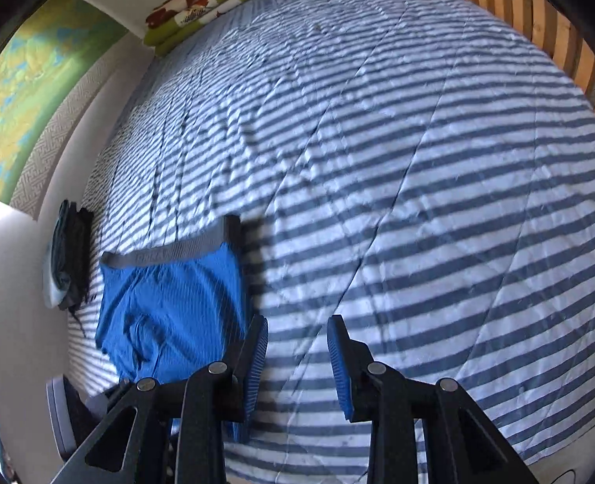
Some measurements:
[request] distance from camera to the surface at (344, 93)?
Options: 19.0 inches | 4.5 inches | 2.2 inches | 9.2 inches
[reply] 9.2 inches
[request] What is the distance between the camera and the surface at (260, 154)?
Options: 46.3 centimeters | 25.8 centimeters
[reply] 25.8 centimeters
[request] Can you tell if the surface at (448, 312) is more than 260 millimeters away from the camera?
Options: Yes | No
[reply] No
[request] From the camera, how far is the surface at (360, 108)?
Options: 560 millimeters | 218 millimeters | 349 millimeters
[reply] 218 millimeters
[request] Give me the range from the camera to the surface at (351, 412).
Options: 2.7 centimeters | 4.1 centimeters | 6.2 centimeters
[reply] 6.2 centimeters
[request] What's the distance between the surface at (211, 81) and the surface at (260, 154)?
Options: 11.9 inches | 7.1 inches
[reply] 11.9 inches
